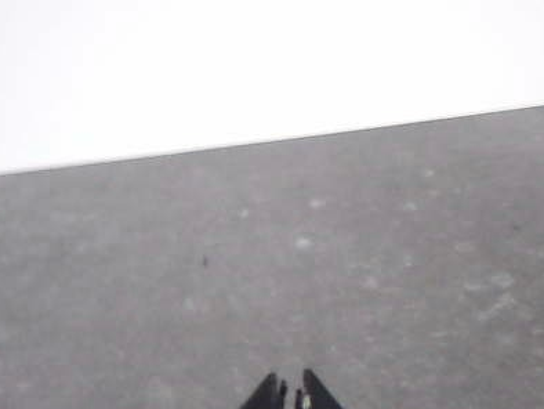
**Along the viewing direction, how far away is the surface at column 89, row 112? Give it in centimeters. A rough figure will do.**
about 73 cm

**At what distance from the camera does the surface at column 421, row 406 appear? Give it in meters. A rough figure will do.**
about 0.31 m

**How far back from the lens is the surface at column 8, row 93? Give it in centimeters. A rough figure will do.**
about 72 cm

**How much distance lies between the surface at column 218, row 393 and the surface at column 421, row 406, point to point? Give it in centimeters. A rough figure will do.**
about 11 cm

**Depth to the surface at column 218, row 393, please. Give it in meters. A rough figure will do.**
about 0.34 m

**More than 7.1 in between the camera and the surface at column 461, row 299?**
yep

